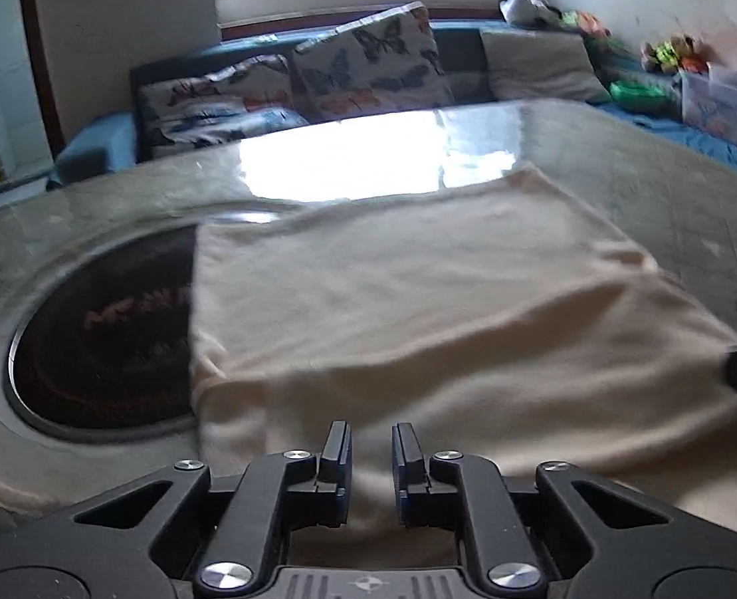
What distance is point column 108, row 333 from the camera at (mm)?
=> 282
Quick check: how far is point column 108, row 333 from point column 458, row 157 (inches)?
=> 14.5
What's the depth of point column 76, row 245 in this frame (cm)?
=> 39.5
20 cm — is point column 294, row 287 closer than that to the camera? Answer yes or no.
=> No
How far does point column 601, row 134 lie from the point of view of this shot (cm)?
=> 55.9
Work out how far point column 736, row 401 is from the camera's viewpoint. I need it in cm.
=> 16.4
